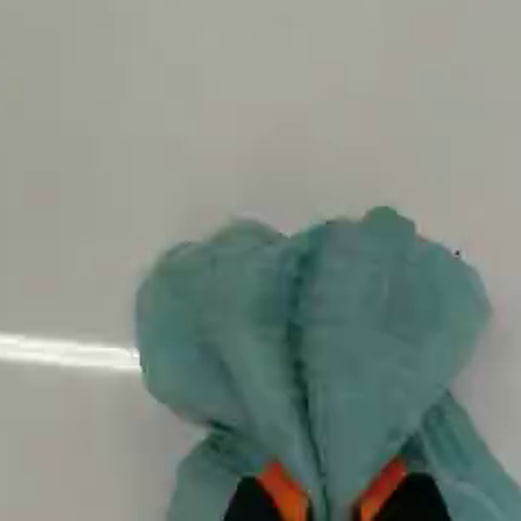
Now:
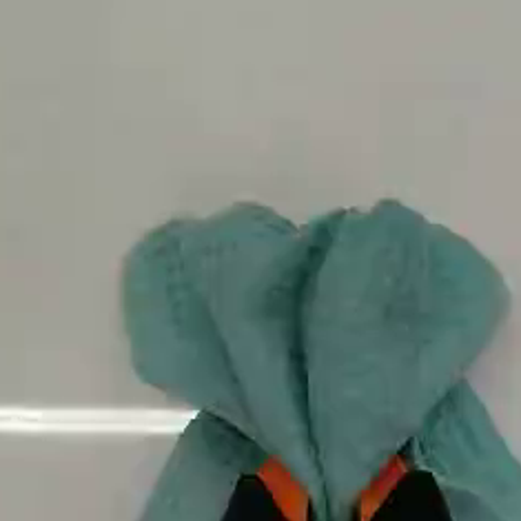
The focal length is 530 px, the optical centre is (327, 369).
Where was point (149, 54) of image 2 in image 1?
out of view
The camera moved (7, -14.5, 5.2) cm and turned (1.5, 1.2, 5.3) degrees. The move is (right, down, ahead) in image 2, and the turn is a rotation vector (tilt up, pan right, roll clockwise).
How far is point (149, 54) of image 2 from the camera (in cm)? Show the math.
Same point in image 1: out of view, so can't triangulate
Depth ~ 25.9 cm
